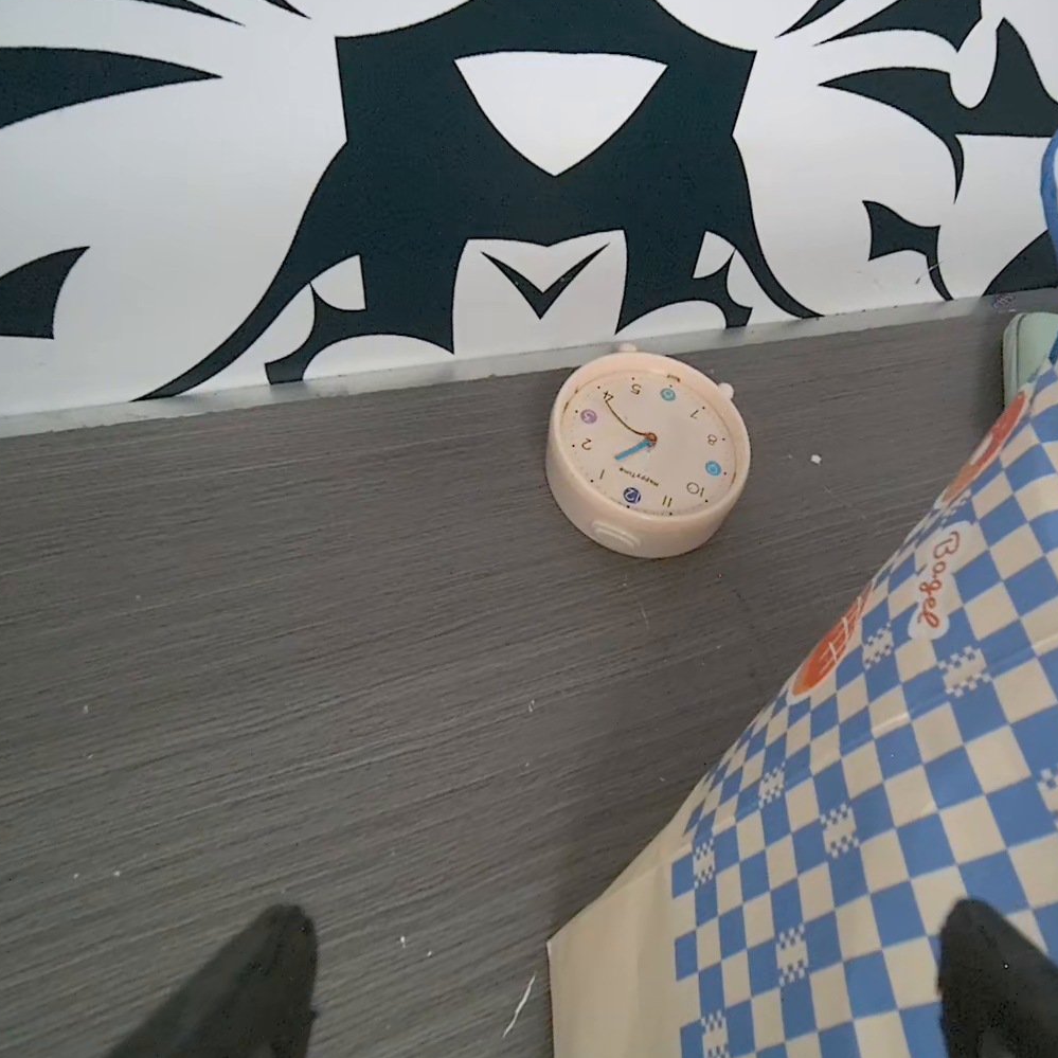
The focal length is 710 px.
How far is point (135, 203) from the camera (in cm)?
35.2
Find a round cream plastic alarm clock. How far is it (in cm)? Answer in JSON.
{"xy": [646, 444], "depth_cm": 43.3}
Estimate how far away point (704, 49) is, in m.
0.40
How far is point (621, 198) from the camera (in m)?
0.45
